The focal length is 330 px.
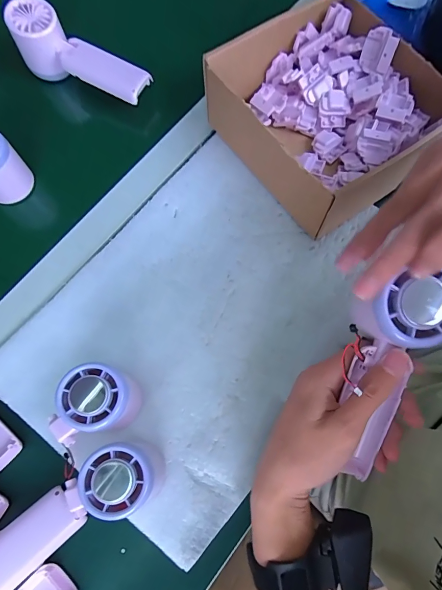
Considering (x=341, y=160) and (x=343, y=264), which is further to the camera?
(x=341, y=160)

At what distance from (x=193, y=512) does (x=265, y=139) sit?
360 mm

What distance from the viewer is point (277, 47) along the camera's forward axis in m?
0.428

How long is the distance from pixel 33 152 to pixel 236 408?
53.3 centimetres

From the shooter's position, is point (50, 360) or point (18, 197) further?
point (18, 197)

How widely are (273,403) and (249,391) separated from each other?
25 mm

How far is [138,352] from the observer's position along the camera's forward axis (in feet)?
1.098

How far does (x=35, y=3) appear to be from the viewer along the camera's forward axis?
1.519 feet

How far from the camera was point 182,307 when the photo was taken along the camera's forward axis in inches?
13.85

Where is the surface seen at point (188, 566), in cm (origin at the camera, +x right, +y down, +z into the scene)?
(-2.8, 23.8, 26.0)

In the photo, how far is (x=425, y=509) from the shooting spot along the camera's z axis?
9.14 inches

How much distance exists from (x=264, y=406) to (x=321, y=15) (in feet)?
1.427

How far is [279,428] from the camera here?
0.213 meters

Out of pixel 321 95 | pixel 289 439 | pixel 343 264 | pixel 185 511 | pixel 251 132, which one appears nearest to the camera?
pixel 289 439

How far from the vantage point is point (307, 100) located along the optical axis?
1.375 feet

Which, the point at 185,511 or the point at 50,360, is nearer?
the point at 185,511

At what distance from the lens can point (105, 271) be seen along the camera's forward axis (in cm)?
37.1

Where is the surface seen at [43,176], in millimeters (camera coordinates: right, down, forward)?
(-285, -182, 622)

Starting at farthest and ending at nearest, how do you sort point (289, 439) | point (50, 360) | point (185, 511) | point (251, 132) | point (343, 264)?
point (251, 132)
point (50, 360)
point (185, 511)
point (343, 264)
point (289, 439)

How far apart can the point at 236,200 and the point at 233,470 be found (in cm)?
28.5

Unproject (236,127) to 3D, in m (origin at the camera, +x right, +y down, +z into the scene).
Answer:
(0.021, -0.172, 0.395)

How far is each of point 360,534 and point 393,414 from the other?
3.62 inches

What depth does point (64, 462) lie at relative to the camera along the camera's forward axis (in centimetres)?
29.9
